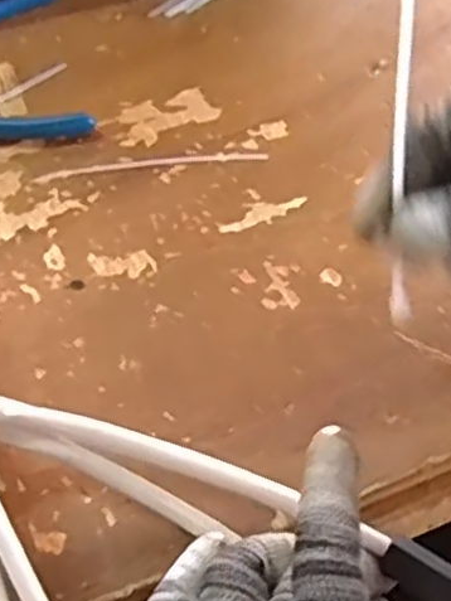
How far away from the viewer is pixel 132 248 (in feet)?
1.26

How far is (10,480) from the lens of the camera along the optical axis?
0.33m

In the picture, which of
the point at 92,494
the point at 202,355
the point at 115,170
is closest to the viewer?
the point at 92,494

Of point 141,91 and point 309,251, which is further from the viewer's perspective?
point 141,91

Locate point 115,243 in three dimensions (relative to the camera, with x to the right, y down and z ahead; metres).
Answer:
(-0.050, -0.026, 0.386)

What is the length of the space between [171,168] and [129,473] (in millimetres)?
163

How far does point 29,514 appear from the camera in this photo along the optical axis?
0.32 meters

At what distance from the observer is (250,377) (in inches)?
13.70

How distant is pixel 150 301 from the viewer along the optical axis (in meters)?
0.37

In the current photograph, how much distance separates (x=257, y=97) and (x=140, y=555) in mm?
241

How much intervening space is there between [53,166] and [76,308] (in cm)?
8.5

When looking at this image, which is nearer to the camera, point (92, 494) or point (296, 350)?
point (92, 494)

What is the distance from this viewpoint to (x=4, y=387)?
347 mm

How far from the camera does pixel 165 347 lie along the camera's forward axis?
1.168ft

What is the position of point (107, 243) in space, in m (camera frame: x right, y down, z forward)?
(-0.054, -0.026, 0.387)

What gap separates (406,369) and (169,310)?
102 mm

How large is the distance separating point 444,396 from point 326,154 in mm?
137

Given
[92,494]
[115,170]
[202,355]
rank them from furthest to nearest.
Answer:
1. [115,170]
2. [202,355]
3. [92,494]

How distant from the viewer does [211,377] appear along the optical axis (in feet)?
1.14

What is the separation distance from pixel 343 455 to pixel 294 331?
97 mm

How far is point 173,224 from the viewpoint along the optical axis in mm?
391

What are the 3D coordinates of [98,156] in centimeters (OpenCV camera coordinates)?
(-6.2, -7.1, 41.6)

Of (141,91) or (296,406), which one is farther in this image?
(141,91)
